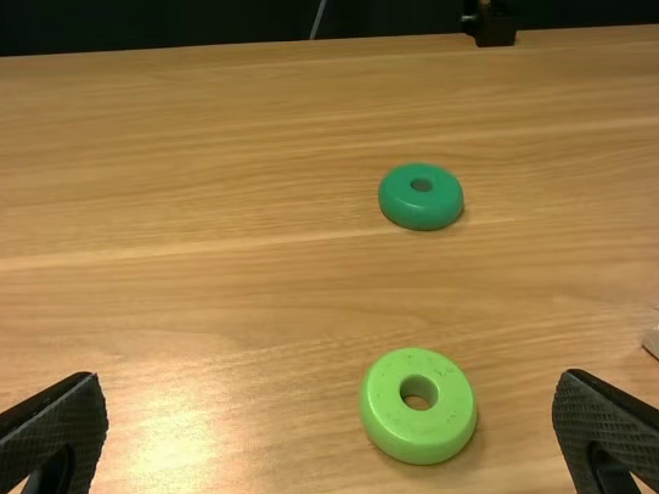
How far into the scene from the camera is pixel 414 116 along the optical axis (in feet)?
1.42

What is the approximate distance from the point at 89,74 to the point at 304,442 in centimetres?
46.4

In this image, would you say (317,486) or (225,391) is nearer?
(317,486)

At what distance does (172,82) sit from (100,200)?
19.8 cm

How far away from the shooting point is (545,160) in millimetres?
382

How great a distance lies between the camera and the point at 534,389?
0.23 metres

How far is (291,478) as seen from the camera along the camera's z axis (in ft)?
0.67

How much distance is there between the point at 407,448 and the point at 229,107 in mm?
351

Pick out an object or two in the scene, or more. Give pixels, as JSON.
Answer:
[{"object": "light green ring", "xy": [418, 408]}]

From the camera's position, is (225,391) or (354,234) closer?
(225,391)

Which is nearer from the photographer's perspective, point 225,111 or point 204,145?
point 204,145

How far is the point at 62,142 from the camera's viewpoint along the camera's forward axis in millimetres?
399

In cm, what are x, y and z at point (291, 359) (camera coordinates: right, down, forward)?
(-2.0, 5.8, 24.7)

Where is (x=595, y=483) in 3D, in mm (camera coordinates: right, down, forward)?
(39, 35, 71)

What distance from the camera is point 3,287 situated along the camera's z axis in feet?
0.92

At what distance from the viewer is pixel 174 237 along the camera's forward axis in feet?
1.03

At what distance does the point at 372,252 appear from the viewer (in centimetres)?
30.4

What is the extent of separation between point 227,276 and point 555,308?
0.628 ft
